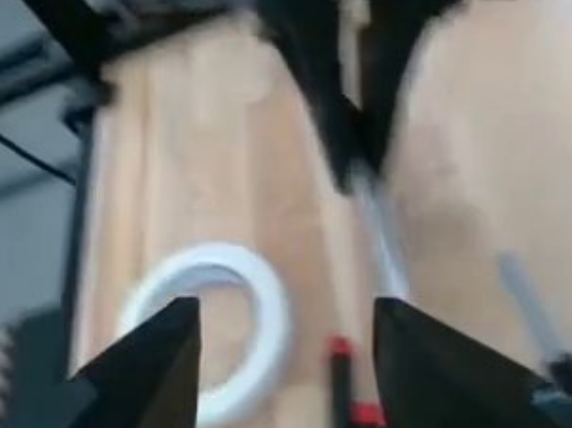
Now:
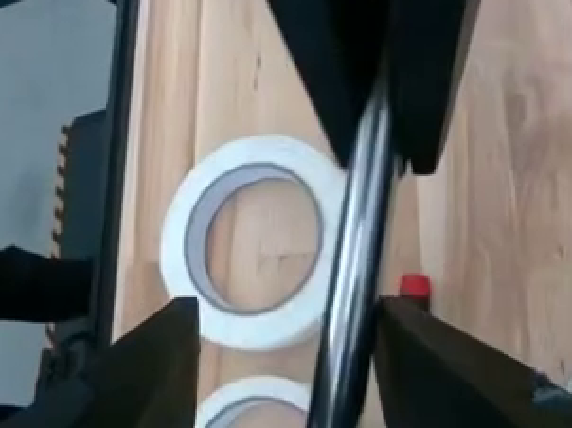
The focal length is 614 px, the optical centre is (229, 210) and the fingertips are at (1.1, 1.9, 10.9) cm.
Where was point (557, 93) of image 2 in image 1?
[430, 195]
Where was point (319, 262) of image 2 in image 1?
[258, 340]
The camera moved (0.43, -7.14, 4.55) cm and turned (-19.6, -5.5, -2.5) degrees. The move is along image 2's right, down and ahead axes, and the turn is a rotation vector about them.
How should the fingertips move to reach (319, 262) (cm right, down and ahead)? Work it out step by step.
Match in image 1: (258, 340)
Lens distortion: small
Without the rotation = (258, 340) rotated by (19.6, 5.5, 2.5) degrees = (316, 130)
Shift in y = 130 - 262 = -132 px
Pixels from centre = 130 - 210 = -80 px
Depth = (focal length · move down - pixels from centre · move ahead) / shift = (614 · (-7.14) - (-80) · 4.55) / (-132) = (-4383.96 - (-364)) / (-132) = -4019.96 / (-132) = 30.5 cm
Right of the camera = (x - centre x) · depth / focal length = (319 - 229) · 30.5 / 614 = 4.5 cm
Down from the camera = (y - centre y) · depth / focal length = (262 - 210) · 30.5 / 614 = 2.6 cm
From the fingertips = (right, down, depth) - fingertips = (4.5, 2.6, 30.5) - (1.1, 1.9, 10.9) = (3.4, 0.7, 19.6) cm
Between the fingers? no
